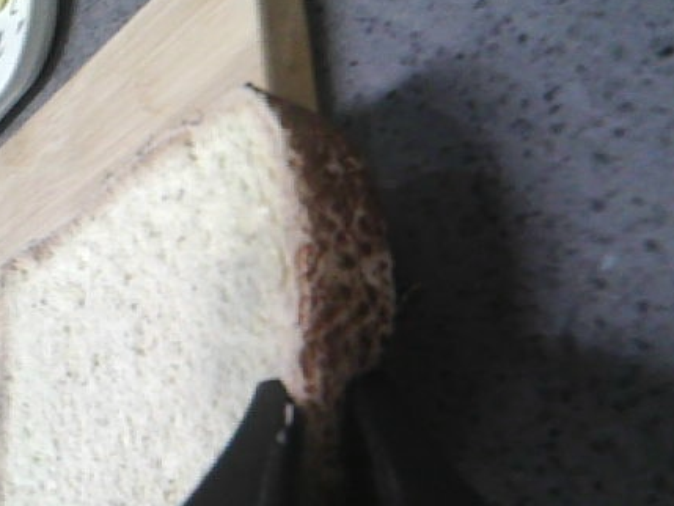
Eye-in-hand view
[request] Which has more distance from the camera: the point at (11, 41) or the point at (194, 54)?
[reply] the point at (11, 41)
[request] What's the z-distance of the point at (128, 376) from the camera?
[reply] 158 mm
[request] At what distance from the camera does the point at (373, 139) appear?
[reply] 169 mm
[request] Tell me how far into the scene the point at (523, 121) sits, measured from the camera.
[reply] 142 mm
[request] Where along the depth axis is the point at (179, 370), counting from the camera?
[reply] 144 mm
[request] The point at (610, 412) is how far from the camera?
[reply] 122 mm
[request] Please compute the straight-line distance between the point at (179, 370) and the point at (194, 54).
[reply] 93 mm
